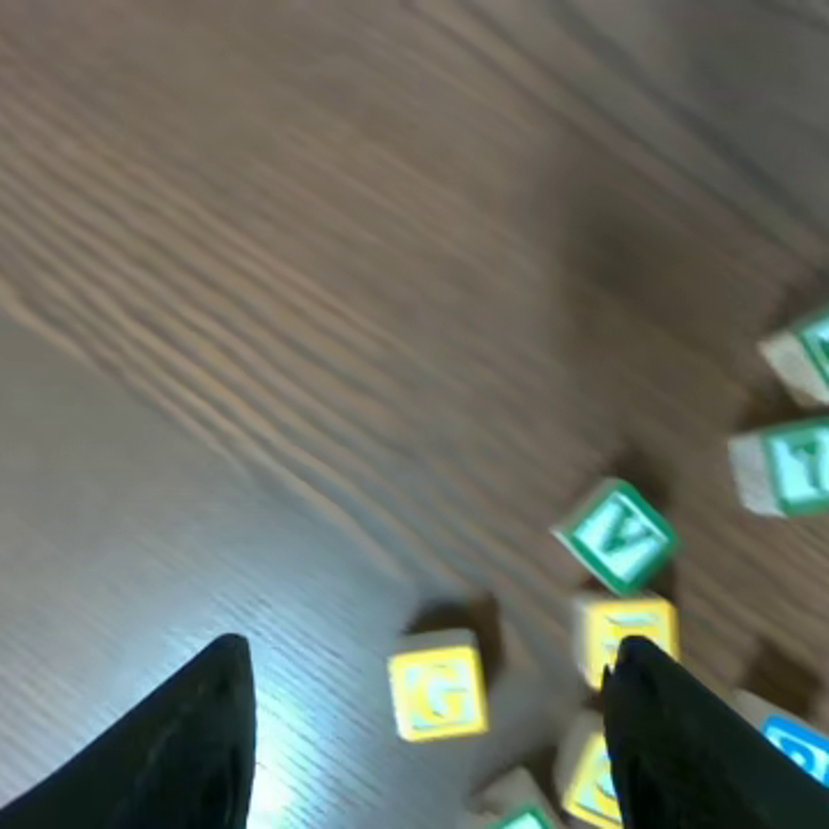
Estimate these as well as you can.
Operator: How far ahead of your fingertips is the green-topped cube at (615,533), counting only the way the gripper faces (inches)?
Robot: 5.9 in
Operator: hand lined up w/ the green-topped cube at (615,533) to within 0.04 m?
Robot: nope
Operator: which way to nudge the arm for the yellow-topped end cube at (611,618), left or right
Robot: right
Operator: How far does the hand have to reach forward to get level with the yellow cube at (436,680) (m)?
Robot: 0.124 m
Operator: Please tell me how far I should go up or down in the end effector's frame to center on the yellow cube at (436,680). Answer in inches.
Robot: 5.0 in down
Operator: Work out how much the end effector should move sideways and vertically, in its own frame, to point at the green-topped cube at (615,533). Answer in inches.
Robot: 2.7 in right, 3.2 in down
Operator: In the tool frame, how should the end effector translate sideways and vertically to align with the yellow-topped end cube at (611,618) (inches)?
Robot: 2.6 in right, 4.2 in down
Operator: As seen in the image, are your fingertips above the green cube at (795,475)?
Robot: nope
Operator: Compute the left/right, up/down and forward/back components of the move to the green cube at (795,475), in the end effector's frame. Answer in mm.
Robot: 133 mm right, 64 mm down, 158 mm forward
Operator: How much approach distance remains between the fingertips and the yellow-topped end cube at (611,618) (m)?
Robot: 0.134 m
